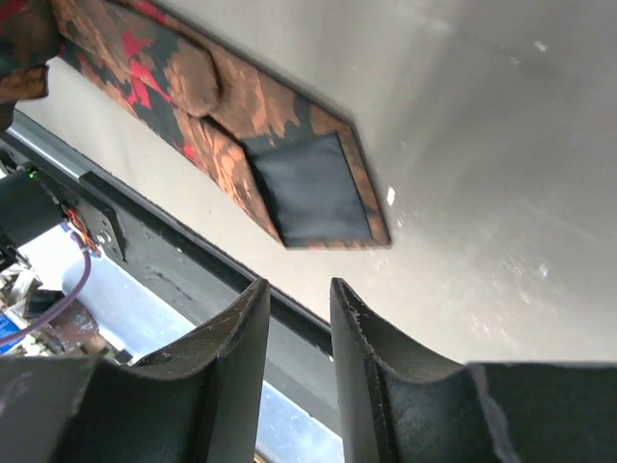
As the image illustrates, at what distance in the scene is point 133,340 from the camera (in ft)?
2.083

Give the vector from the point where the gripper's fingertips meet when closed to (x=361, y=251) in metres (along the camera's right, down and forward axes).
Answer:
(0.029, -0.012, 0.036)

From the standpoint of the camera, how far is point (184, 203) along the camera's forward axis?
0.258 meters

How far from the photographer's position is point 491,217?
0.134 meters

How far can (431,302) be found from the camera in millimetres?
179

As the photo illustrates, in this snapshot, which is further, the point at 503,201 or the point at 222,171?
the point at 222,171

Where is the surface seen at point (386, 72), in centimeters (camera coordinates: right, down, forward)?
(2.6, -5.3, 12.4)

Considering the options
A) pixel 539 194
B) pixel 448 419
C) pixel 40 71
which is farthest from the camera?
pixel 40 71

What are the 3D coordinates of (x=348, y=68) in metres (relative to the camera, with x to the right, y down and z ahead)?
(0.014, -0.058, 0.131)

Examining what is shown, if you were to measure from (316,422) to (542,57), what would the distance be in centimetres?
35.0

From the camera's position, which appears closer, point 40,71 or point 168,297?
point 40,71

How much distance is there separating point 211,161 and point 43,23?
0.380 feet

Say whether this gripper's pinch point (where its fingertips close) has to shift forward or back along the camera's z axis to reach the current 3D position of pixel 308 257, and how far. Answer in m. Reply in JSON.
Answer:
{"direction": "forward", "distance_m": 0.064}

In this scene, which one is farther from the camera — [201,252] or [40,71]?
[201,252]

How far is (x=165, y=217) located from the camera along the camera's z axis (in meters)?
0.323

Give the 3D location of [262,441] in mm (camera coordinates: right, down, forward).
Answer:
(-66, 298, 541)

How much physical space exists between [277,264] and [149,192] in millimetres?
117

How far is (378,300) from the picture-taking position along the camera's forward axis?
201 mm

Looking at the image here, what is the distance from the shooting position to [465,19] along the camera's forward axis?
0.337ft

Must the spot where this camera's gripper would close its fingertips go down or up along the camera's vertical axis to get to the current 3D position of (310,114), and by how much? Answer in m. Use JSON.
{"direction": "up", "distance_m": 0.067}

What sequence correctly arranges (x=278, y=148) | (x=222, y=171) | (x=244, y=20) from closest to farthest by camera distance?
(x=244, y=20), (x=278, y=148), (x=222, y=171)

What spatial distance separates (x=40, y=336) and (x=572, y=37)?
2.799ft

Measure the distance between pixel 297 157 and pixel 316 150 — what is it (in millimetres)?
11

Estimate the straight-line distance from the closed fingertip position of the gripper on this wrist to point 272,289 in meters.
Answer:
0.123

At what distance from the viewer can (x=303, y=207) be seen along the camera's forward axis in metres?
0.178

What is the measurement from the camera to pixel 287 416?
0.398 meters

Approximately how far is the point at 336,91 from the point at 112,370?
126mm
